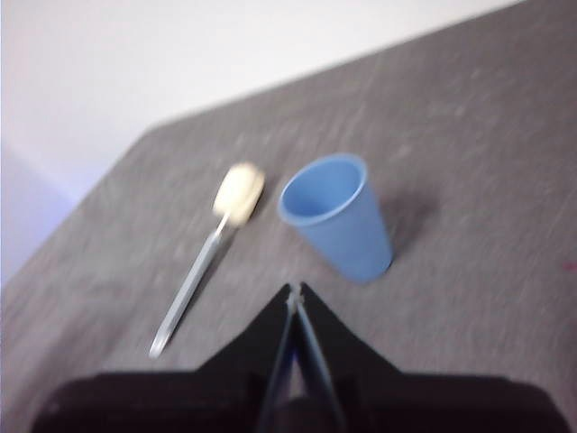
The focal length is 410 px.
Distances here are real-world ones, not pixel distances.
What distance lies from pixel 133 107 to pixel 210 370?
42.49 inches

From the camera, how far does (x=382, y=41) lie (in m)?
0.749

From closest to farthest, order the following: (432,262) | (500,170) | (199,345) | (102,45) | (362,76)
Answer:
(432,262) < (500,170) < (199,345) < (362,76) < (102,45)

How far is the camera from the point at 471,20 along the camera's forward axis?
2.146 ft

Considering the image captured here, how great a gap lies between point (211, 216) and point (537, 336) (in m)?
0.453

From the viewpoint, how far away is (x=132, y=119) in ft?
3.493

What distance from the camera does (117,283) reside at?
609 mm

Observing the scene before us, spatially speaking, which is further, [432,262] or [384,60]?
[384,60]

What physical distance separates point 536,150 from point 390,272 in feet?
0.622

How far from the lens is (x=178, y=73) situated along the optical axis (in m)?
0.927

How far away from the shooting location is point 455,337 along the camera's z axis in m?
0.315

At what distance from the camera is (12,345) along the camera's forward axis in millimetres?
623

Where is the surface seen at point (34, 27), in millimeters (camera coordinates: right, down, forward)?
(-592, -426, 920)

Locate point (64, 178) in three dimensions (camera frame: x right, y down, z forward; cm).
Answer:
(-73.4, -11.8, 129.8)

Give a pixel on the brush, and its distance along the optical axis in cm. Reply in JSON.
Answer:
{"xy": [210, 244], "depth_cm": 52.8}

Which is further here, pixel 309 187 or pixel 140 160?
pixel 140 160

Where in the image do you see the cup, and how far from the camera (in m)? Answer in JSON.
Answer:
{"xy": [338, 216], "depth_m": 0.322}

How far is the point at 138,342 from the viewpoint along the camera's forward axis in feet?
1.611

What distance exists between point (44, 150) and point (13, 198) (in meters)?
0.207
